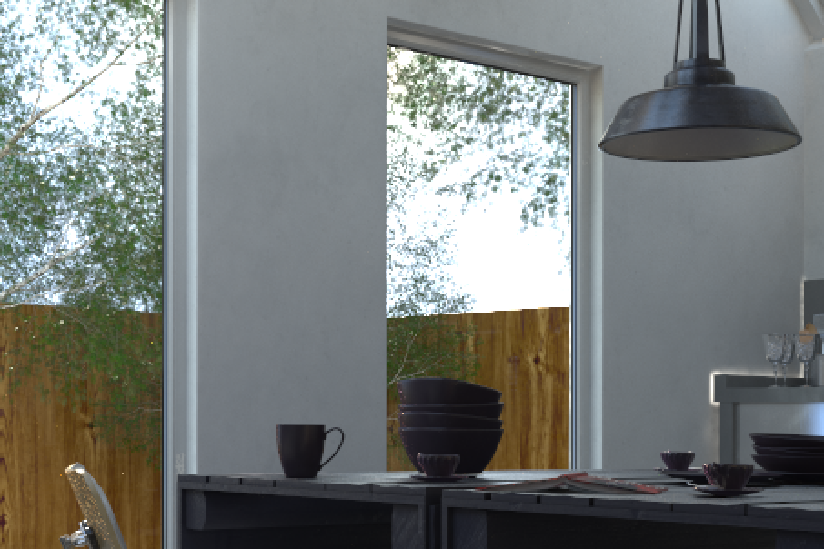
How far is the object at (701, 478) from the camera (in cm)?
314.6
